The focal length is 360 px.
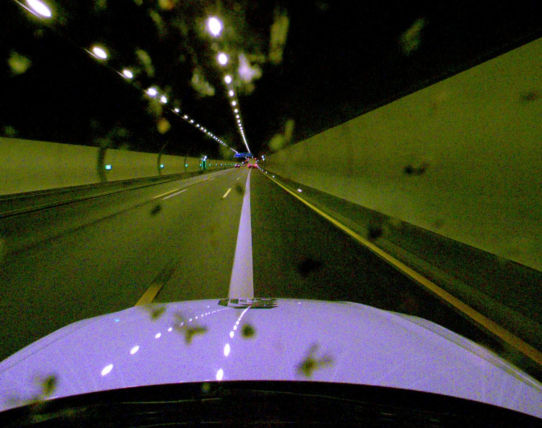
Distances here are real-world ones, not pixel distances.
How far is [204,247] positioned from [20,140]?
1791 cm

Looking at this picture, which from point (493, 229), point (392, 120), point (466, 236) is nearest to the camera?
point (493, 229)

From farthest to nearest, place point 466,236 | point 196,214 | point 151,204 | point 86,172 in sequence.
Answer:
point 86,172 → point 151,204 → point 196,214 → point 466,236

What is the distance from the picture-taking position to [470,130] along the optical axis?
6.59 m

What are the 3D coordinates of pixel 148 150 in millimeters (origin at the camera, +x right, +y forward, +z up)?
(-15248, 42789, 7737)

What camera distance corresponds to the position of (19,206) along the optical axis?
11.0 m

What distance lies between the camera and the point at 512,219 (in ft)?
18.3

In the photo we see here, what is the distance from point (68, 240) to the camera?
23.8 ft

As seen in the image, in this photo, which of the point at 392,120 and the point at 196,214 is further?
the point at 196,214

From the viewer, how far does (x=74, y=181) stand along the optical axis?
82.1ft

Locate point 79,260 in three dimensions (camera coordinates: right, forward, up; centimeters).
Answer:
(-317, 585, -74)

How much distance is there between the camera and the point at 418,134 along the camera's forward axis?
27.8 ft

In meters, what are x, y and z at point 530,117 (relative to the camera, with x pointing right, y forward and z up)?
(3.63, 5.24, 1.36)

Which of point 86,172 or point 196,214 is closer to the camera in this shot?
point 196,214

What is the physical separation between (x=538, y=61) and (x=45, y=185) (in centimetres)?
2409

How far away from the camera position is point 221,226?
898 centimetres

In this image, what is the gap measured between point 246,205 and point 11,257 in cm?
821

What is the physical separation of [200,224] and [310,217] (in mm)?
3138

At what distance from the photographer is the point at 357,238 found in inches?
295

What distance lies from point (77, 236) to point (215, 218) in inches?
144

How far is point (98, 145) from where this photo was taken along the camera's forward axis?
28.4m

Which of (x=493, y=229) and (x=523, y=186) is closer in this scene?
(x=523, y=186)

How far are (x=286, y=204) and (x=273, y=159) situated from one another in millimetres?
47445
